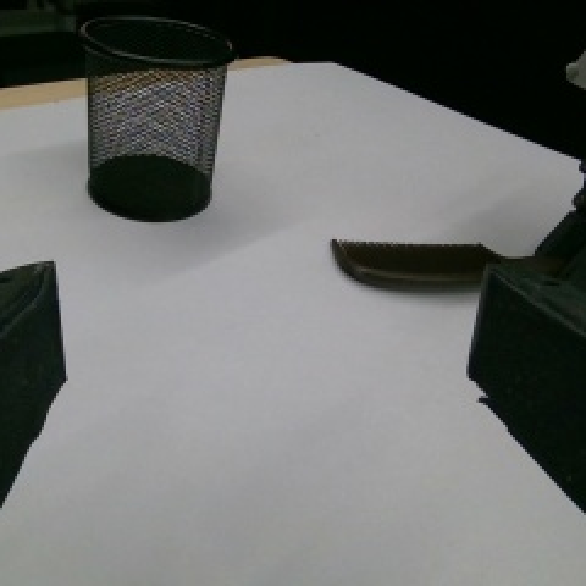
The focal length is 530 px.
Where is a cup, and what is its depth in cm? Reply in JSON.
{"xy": [157, 59], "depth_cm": 26.9}
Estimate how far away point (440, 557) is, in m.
0.187
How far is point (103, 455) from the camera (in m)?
0.200
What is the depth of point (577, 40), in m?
1.025
